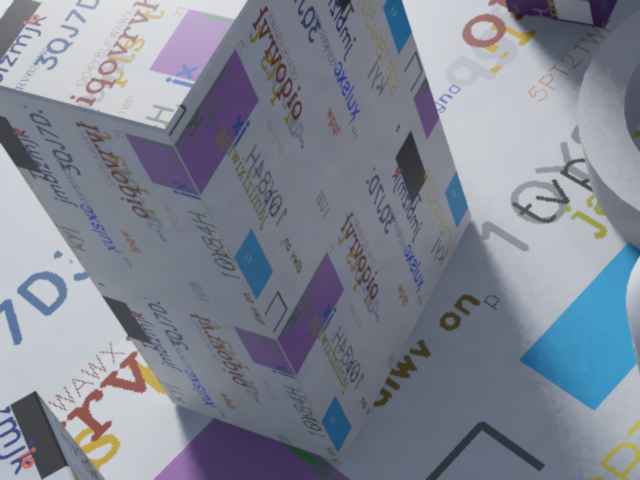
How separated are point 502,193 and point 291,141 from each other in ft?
0.461

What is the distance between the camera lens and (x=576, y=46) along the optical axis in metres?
0.591

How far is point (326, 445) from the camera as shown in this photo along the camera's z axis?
512mm

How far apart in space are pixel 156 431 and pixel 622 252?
0.160 metres

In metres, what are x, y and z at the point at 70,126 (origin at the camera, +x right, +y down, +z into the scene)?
(-0.061, -0.028, 0.410)

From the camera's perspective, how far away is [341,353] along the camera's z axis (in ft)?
1.636

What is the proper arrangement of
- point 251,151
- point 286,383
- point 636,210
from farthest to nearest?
point 636,210 → point 286,383 → point 251,151

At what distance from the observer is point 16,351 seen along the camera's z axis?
578 mm

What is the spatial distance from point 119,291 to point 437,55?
6.90 inches

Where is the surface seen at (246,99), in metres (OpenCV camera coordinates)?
(-0.018, -0.035, 0.416)

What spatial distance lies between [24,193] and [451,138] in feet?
0.523

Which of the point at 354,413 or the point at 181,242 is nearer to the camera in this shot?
the point at 181,242

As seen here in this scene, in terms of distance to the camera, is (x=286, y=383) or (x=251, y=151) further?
(x=286, y=383)

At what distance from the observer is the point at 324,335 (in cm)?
48.6

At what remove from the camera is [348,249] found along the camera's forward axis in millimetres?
485

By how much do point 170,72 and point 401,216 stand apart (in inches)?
5.18

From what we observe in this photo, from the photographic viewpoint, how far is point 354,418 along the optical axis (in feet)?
1.700

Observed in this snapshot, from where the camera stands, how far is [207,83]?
398 mm

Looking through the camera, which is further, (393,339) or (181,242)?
(393,339)

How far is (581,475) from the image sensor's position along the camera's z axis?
496 mm

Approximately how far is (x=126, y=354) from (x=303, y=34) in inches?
6.78

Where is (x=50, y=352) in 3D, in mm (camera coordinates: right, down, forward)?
(-92, 38, 574)

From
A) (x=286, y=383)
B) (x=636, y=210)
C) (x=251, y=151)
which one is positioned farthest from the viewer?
(x=636, y=210)
